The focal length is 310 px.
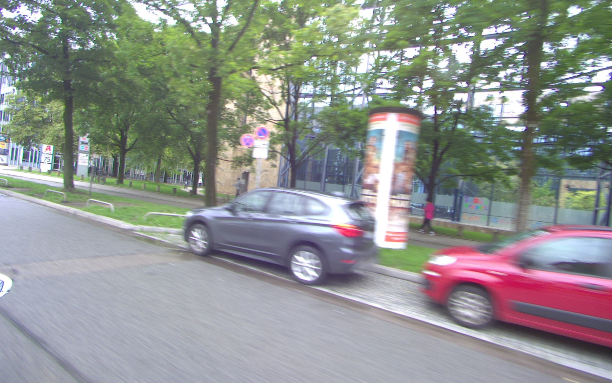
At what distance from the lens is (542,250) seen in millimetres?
3999

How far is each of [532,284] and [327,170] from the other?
27.5 m

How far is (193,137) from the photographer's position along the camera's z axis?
67.9ft

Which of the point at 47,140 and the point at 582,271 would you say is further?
the point at 47,140

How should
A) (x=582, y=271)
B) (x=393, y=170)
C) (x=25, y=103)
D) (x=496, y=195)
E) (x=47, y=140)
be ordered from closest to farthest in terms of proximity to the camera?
(x=582, y=271) → (x=393, y=170) → (x=496, y=195) → (x=47, y=140) → (x=25, y=103)

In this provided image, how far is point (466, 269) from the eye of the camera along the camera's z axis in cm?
435

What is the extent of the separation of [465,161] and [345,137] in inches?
236

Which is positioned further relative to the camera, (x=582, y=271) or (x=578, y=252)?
(x=578, y=252)

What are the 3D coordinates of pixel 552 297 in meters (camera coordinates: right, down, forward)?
(2.99, 1.14, 3.83)

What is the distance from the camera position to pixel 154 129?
1920 cm

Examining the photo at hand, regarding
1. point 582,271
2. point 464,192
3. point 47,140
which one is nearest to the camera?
point 582,271

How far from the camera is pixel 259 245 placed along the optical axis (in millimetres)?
5890

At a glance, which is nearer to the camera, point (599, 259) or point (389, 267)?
point (599, 259)

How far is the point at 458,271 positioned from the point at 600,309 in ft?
4.89

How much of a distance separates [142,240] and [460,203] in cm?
2199

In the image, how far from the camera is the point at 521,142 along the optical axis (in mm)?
7376

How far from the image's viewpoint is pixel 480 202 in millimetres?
23463

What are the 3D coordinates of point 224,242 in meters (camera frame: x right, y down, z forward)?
(-1.68, 0.82, 6.39)

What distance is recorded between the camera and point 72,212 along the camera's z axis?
33.7 feet

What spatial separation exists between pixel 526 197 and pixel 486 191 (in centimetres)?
2350

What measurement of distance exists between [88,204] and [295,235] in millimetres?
9416

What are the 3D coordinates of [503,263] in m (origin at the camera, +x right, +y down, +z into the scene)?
(2.61, 0.81, 4.18)

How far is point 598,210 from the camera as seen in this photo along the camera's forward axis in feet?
65.0
